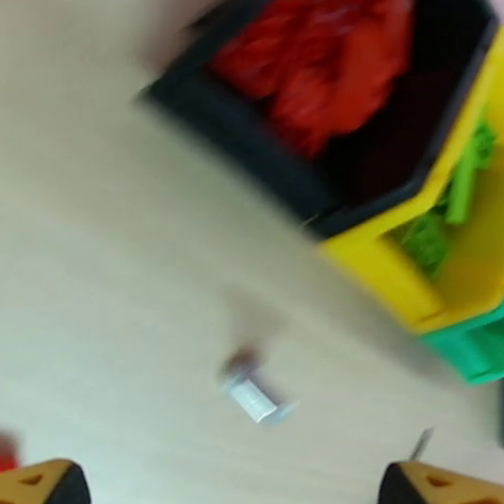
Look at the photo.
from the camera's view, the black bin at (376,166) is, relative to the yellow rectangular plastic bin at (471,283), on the left.
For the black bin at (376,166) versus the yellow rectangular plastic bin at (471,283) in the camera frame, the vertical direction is up.
